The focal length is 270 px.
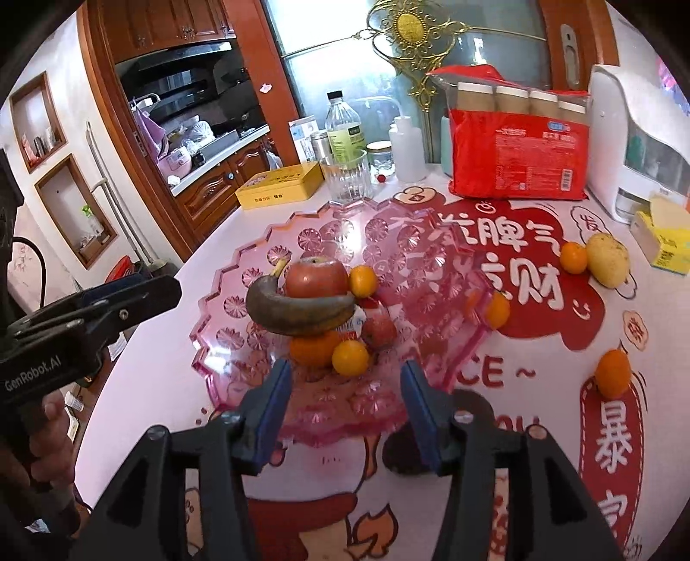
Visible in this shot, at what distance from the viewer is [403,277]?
281mm

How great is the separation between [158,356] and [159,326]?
0.225ft

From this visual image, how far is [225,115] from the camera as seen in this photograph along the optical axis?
5.520ft

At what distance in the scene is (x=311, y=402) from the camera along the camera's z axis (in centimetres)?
18.8

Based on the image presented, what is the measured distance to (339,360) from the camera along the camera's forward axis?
0.209 m

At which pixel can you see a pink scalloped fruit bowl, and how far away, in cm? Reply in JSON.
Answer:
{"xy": [242, 276], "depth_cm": 29.0}

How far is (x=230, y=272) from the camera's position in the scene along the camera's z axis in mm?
284

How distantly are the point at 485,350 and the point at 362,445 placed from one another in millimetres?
140

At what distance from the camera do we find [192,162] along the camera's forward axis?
1.132 meters

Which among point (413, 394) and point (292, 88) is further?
point (292, 88)

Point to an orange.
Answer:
(574, 258)

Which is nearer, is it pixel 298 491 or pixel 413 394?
pixel 413 394

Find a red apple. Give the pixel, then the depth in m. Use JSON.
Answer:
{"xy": [315, 278], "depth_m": 0.254}

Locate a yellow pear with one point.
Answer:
[608, 259]

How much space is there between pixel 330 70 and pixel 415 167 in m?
0.317

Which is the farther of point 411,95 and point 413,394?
point 411,95

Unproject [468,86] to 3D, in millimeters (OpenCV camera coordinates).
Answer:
(176, -302, 258)

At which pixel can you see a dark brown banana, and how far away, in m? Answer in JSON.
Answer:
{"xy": [298, 311], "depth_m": 0.210}

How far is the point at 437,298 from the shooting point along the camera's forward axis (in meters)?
0.233

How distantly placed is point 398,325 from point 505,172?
312 millimetres

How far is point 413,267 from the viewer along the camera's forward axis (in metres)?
0.273

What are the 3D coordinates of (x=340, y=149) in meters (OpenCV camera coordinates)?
(-0.012, -0.297, 0.473)
